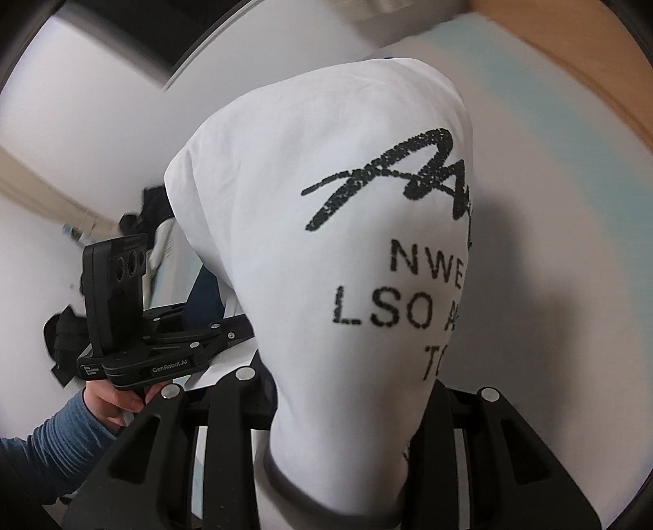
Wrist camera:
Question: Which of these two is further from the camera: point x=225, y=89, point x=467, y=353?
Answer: Point x=225, y=89.

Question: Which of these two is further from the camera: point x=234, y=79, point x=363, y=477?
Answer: Point x=234, y=79.

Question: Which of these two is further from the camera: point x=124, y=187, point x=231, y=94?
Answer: Point x=124, y=187.

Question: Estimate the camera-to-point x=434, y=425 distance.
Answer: Approx. 5.7 cm.

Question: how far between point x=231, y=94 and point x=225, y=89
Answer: Approx. 3.4 cm.

